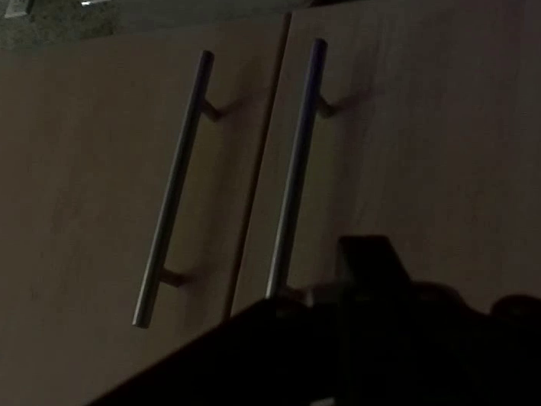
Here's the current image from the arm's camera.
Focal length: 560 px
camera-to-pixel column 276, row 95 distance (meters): 0.41
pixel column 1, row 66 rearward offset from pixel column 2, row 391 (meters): 0.16
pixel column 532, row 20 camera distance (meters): 0.34
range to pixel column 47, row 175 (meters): 0.49
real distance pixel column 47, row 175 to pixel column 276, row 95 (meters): 0.22
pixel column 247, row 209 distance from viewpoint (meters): 0.39
